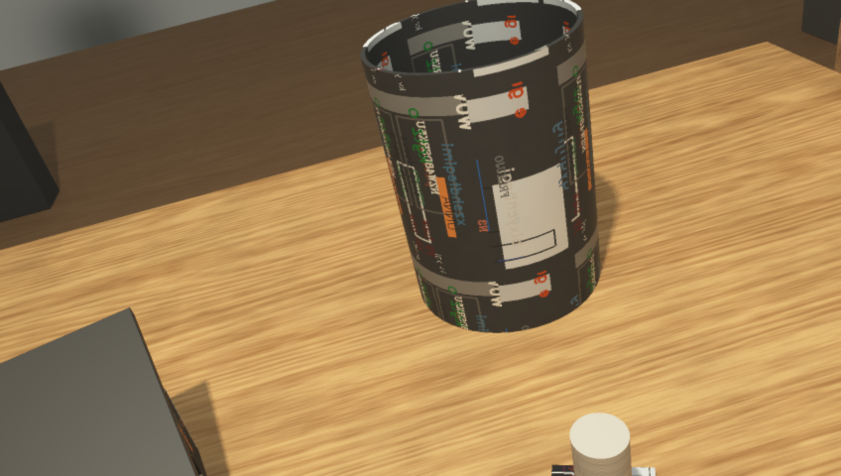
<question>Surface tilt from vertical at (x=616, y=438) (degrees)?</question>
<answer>90</answer>
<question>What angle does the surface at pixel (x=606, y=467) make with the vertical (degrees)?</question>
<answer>0</answer>
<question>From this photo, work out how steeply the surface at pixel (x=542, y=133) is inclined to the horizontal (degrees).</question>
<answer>90</answer>
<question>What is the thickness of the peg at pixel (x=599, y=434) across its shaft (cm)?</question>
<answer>2.6</answer>
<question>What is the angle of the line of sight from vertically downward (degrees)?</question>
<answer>58</answer>
